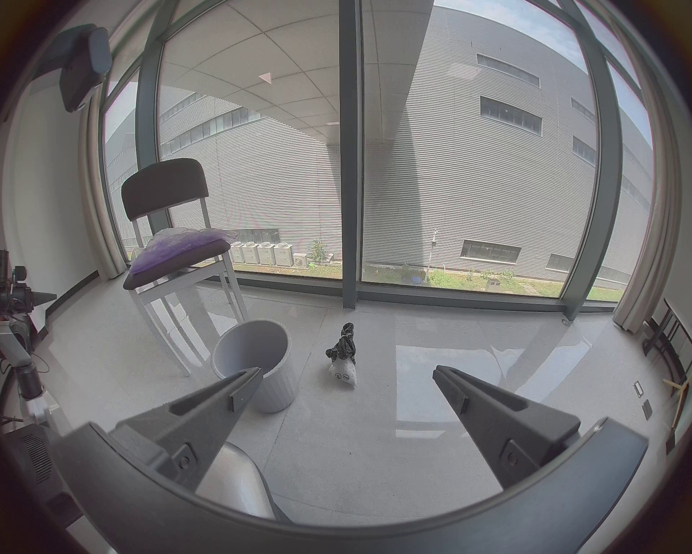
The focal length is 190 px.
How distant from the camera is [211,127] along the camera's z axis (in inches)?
28.75

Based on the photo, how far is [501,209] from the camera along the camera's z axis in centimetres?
67.3

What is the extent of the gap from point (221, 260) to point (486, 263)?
117.7 centimetres

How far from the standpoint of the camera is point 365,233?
87.9 cm

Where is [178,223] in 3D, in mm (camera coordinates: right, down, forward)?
(-1260, -410, 1096)

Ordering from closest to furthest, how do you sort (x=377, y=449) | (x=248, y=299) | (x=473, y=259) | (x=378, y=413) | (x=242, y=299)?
(x=377, y=449) → (x=378, y=413) → (x=242, y=299) → (x=473, y=259) → (x=248, y=299)

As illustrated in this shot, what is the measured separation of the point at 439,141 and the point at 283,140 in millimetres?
698

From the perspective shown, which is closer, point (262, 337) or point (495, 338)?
point (262, 337)

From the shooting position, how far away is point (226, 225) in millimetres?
1024

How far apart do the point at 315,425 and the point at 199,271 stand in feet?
1.997

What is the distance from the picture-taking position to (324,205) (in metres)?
0.862

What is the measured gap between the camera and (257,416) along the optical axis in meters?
0.475

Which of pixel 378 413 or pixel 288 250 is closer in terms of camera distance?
pixel 378 413

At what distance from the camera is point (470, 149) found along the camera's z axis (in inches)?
23.05

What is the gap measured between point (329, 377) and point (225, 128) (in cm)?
130.0

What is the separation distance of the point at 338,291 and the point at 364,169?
612 millimetres

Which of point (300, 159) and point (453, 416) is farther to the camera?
point (300, 159)

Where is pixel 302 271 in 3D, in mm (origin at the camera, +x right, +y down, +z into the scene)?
(-245, -39, 1073)

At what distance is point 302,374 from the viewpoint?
62.8 cm

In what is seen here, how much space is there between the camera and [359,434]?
45.0 cm

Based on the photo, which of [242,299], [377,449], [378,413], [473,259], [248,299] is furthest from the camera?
[248,299]

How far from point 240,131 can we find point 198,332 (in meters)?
1.049

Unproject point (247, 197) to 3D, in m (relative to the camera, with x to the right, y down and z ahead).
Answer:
(-0.532, -0.441, 0.908)
